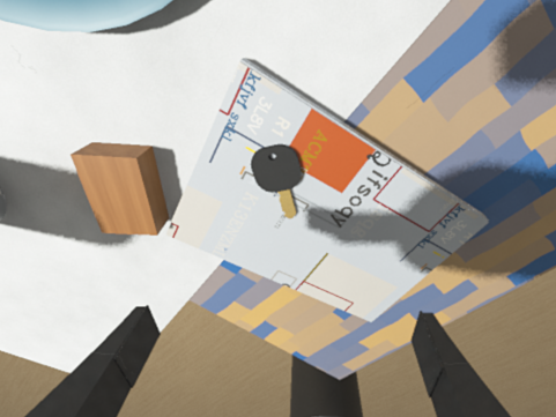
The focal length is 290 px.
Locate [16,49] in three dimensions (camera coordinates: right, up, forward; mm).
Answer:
(-124, 75, 157)

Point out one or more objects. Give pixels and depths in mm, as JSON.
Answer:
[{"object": "key", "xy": [278, 173], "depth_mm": 164}, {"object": "block", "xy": [123, 187], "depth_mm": 169}, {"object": "book", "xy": [338, 198], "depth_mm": 173}]

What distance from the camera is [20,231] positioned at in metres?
0.218

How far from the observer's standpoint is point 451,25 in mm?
134

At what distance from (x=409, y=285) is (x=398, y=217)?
0.063 meters

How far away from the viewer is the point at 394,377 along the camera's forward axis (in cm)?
192.1

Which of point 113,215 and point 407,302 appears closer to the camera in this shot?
point 113,215

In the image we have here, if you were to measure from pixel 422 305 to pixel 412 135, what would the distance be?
0.482ft

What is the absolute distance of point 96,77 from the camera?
0.525 feet

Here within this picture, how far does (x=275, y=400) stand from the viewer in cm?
217.9

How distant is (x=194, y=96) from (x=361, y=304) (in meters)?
0.181

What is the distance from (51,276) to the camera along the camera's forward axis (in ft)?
0.786

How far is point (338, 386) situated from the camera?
33.1 cm

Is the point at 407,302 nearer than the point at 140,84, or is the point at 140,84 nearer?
the point at 140,84

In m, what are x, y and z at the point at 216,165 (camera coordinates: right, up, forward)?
(-0.033, 0.023, 0.169)

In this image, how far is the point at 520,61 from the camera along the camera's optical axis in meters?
0.137

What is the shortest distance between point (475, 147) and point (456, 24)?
0.064 metres
